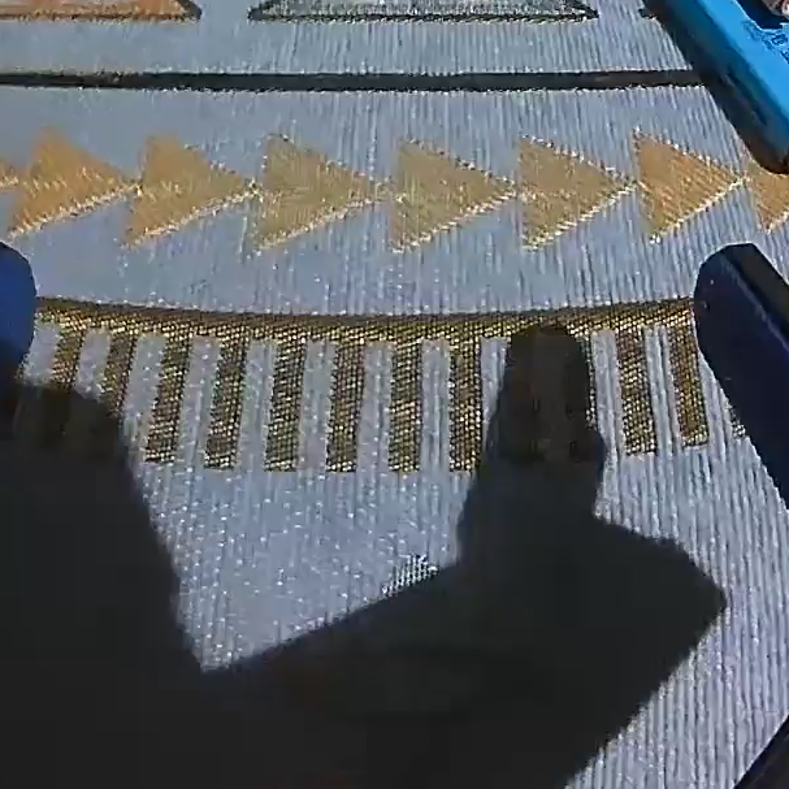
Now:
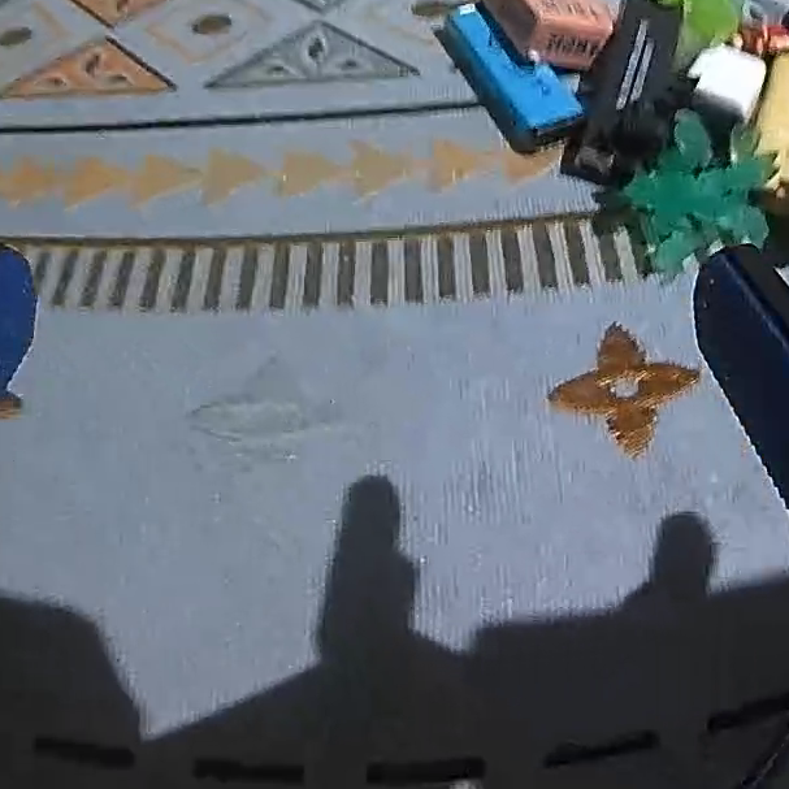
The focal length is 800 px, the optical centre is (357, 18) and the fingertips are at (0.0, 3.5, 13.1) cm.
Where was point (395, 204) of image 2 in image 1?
[593, 258]
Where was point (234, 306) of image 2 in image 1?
[325, 454]
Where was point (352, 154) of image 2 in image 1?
[513, 157]
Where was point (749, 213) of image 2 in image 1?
out of view
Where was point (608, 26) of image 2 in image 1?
out of view
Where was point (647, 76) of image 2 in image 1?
out of view
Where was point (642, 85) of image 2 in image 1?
out of view
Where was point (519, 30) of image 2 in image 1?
out of view
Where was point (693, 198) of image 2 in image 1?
out of view
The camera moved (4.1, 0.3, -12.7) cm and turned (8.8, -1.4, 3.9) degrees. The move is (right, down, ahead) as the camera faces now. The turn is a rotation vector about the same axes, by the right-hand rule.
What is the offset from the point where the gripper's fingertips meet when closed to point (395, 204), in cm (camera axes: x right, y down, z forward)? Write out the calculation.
Match in image 1: (593, 258)
Lens distortion: large, but it has little effect on this depth
Corrected for the turn = (593, 258) rotated by (-8.8, 1.4, -3.9) degrees = (651, 383)
Parallax in x = 651 − 395 = 256 px
Pixels from centre = 651 − 357 = 294 px
Depth = (focal length × move right − pixels from centre × move ahead) / parallax = (800 × 4.1 − 294 × (-12.7)) / 256 = (3280 − (-3733.8)) / 256 = 7013.8 / 256 = 27.4 cm
Right of the camera ≈ 1.4 cm
Down from the camera ≈ 6.5 cm
Offset = (right, down, depth) − fingertips = (1.4, 6.5, 27.4) − (0.0, 3.5, 13.1) = (1.4, 3.0, 14.3) cm
Between the fingers? no
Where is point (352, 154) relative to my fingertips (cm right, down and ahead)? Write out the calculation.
Match in image 1: (513, 157)
Lens distortion: small
Corrected for the turn = (513, 157) rotated by (-8.8, 1.4, -3.9) degrees = (554, 277)
Parallax in x = 554 − 352 = 202 px
Pixels from centre = 554 − 357 = 197 px
Depth = (focal length × move right − pixels from centre × move ahead) / parallax = (800 × 4.1 − 197 × (-12.7)) / 202 = (3280 − (-2501.9)) / 202 = 5781.9 / 202 = 28.6 cm
Right of the camera = (x − centre x) × depth / focal length = (352 − 357) × 28.6 / 800 = -0.2 cm
Down from the camera = (y − centre y) × depth / focal length = (154 − 18) × 28.6 / 800 = 4.9 cm
Offset = (right, down, depth) − fingertips = (-0.2, 4.9, 28.6) − (0.0, 3.5, 13.1) = (-0.2, 1.4, 15.5) cm
Between the fingers? no
